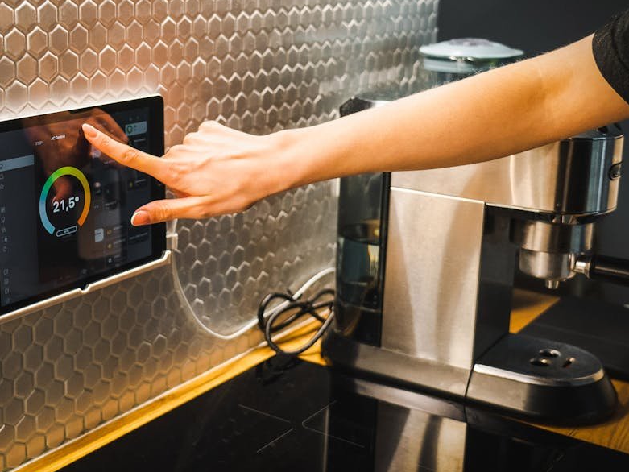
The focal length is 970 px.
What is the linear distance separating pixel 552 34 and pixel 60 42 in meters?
0.90

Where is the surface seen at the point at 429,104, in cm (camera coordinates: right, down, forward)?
(9, -10, 74)

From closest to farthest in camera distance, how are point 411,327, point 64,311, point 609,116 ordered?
point 609,116 → point 64,311 → point 411,327

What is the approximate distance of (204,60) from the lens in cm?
113

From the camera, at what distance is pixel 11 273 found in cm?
91

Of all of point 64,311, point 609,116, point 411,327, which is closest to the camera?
point 609,116

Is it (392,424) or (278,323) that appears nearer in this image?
(392,424)

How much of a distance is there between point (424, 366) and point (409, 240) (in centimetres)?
16

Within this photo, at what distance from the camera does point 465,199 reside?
1.16m

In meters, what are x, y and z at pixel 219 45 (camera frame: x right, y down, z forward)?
(-0.11, -0.23, 1.16)

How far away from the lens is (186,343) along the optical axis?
120 centimetres

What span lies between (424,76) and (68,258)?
0.81 metres

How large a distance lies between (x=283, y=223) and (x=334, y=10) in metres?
0.31

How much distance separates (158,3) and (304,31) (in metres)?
0.30

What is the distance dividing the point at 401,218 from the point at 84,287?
1.37ft

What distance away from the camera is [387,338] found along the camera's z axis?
125cm

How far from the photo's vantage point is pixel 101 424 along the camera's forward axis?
3.59 feet

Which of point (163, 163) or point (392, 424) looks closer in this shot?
point (163, 163)

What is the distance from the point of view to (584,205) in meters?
1.08

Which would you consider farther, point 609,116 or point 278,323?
point 278,323

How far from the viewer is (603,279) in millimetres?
1149

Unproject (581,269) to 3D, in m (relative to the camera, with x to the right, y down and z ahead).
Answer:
(0.31, 0.04, 1.15)

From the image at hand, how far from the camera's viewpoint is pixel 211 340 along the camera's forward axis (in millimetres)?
1249
